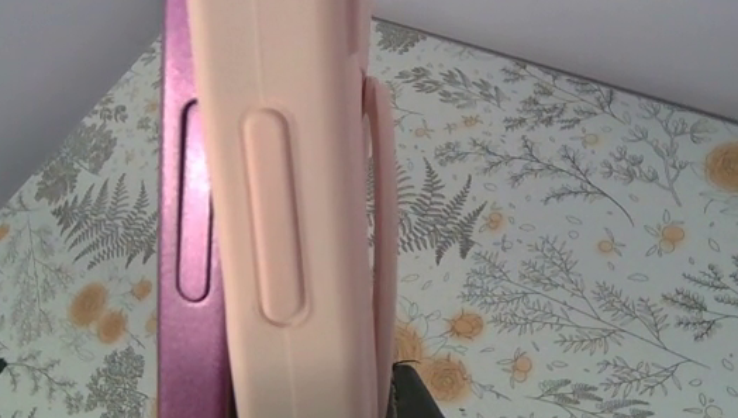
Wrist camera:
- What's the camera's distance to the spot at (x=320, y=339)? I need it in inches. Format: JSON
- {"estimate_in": 2.1}
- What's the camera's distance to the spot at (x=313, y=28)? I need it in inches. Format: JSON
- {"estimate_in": 1.8}
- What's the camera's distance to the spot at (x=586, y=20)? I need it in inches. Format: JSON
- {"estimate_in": 17.2}
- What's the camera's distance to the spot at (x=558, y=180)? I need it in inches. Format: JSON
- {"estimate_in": 17.6}
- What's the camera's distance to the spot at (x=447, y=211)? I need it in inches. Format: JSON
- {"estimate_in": 18.3}
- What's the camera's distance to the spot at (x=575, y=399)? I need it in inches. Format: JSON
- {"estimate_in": 14.6}
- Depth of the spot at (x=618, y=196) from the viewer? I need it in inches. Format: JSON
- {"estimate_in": 16.7}
